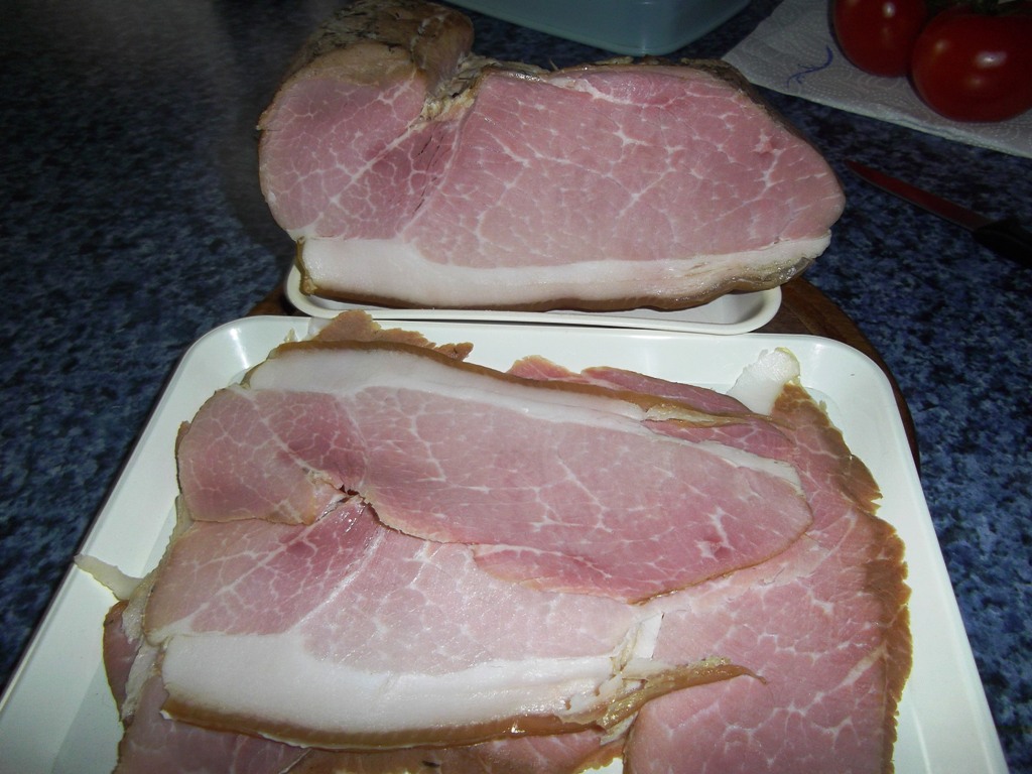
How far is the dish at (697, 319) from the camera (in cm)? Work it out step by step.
Edge pixels: (285, 292), (777, 313)
Real size ≈ 23.6 cm
Size in pixels = √((777 − 285)² + (313 − 292)²) = 492 px
Focal length ≈ 800 px
Distance = focal length × real size / size in pixels = 800 × 23.6 / 492 = 38.4 cm
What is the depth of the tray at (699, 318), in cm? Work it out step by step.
Edge pixels: (284, 290), (778, 312)
Real size ≈ 23.7 cm
Size in pixels = √((778 − 284)² + (312 − 290)²) = 494 px
Distance = focal length × real size / size in pixels = 800 × 23.7 / 494 = 38.4 cm
